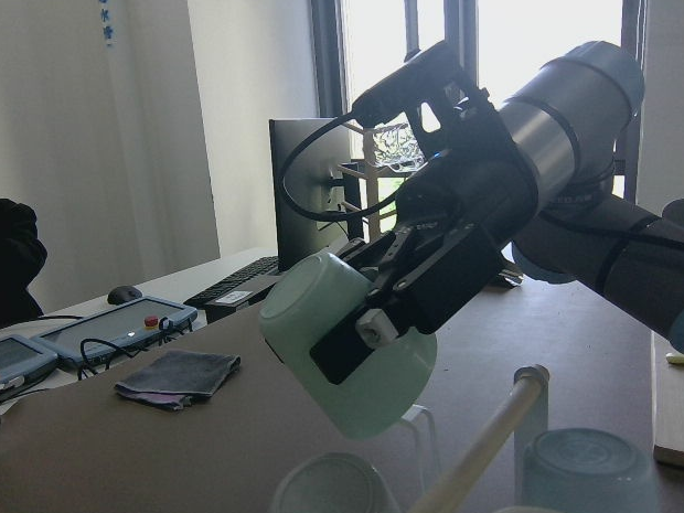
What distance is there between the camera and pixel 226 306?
112.7 cm

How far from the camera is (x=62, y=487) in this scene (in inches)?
19.52

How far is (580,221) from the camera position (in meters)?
0.357

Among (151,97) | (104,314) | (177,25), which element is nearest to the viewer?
(104,314)

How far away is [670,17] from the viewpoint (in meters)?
1.907

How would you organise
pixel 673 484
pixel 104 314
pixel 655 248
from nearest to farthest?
pixel 655 248, pixel 673 484, pixel 104 314

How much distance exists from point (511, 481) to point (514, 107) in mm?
330

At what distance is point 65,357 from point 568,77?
3.330ft

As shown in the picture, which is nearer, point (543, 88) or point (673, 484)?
point (543, 88)

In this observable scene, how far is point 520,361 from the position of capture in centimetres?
68.7

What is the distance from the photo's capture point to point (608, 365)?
0.656m

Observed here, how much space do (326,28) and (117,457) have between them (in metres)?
3.006

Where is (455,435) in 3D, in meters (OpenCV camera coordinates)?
(0.118, 0.187, 0.534)

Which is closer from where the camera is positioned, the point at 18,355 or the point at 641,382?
the point at 641,382

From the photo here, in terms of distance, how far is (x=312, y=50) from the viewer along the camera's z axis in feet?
10.208

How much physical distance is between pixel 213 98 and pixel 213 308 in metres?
1.619

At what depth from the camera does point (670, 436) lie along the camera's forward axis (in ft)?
1.579

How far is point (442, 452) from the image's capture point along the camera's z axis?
1.664 feet

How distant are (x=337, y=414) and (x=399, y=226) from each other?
0.119 meters

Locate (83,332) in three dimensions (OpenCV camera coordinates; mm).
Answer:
(-568, 167, 1131)

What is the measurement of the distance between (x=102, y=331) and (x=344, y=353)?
1.038m

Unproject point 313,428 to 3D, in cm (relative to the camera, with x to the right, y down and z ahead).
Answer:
(-3.1, 19.0, 56.7)
